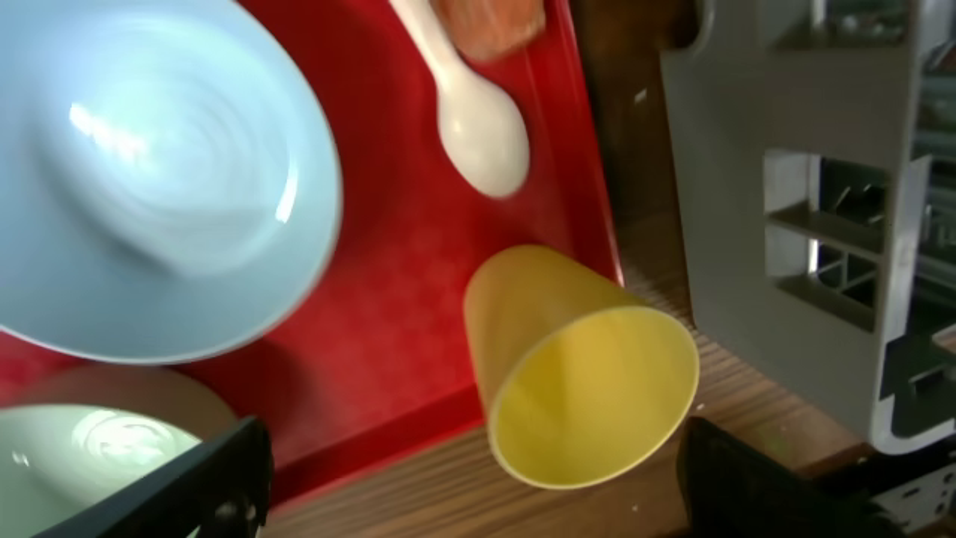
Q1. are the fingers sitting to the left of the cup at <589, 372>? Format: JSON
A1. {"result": true}

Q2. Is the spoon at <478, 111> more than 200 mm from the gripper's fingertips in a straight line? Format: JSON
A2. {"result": false}

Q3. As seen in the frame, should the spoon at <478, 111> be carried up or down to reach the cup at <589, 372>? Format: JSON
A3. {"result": "down"}

